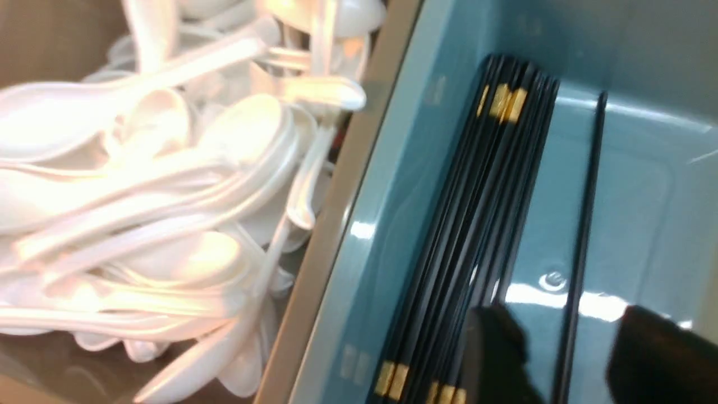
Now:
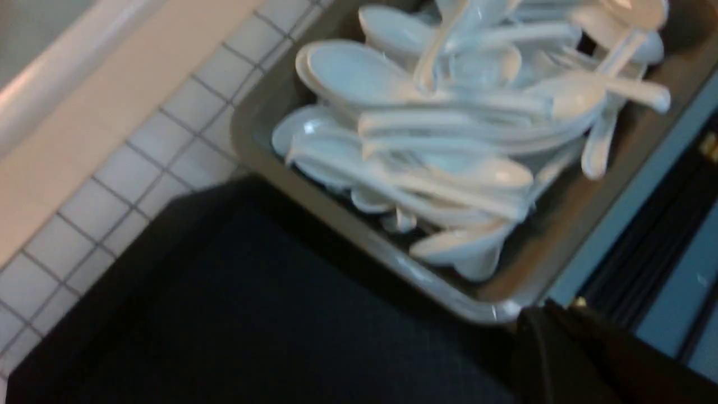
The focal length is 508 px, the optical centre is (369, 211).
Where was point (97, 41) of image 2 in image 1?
out of view
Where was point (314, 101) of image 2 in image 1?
out of view
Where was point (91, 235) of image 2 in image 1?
out of view
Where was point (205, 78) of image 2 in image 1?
out of view
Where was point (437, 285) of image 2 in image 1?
out of view
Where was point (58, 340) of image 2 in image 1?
out of view
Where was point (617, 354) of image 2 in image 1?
on the gripper
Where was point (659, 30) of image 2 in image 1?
out of view
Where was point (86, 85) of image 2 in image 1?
out of view
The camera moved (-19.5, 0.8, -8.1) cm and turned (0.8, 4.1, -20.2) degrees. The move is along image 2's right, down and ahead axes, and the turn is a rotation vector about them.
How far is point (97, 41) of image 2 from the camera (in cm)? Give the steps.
In image 1: out of view, so can't triangulate
Estimated depth ≈ 42.6 cm
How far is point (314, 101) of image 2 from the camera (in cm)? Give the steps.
In image 1: out of view, so can't triangulate
Estimated depth ≈ 34.9 cm
